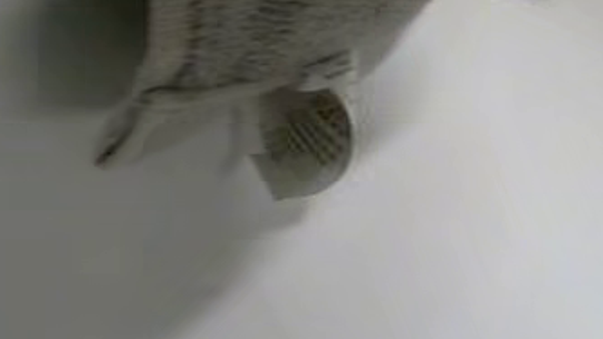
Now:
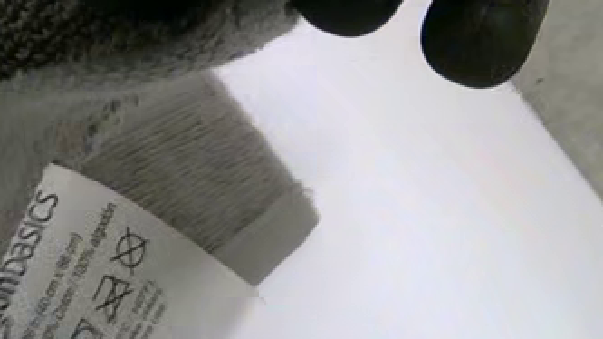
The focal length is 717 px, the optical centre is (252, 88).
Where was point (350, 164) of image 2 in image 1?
[597, 119]
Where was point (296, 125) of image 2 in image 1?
[545, 80]
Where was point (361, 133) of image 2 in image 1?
[600, 89]
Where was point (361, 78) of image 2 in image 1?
[589, 37]
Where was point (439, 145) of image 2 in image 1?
out of view
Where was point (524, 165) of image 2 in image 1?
out of view
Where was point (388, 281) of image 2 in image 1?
out of view
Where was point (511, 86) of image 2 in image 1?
out of view
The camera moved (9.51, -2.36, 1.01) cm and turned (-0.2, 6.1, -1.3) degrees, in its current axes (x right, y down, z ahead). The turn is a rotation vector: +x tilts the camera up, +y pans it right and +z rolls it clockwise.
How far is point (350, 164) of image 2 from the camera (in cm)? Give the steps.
Same point in image 1: (597, 119)
Lens distortion: small
Without the rotation = (597, 119) rotated by (0.2, -6.1, 1.3) degrees = (506, 122)
Disparity in x = 506 - 350 = 156 px
Pixels from centre = 506 - 252 = 254 px
Depth = (focal length * move right - pixels from centre * move ahead) / disparity = (717 * 9.51 - 254 * 1.01) / 156 = (6818.67 - 256.54) / 156 = 6562.13 / 156 = 42.1 cm
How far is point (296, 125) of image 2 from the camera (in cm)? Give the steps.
Same point in image 1: (545, 80)
Lens distortion: small
Without the rotation = (545, 80) rotated by (0.2, -6.1, 1.3) degrees = (459, 83)
Disparity in x = 459 - 296 = 163 px
Pixels from centre = 459 - 252 = 207 px
Depth = (focal length * move right - pixels from centre * move ahead) / disparity = (717 * 9.51 - 207 * 1.01) / 163 = (6818.67 - 209.07) / 163 = 6609.6 / 163 = 40.5 cm
